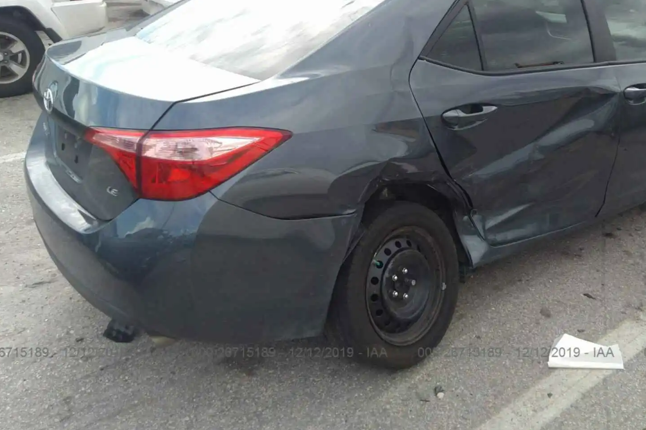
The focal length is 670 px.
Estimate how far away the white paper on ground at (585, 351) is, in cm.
297.9
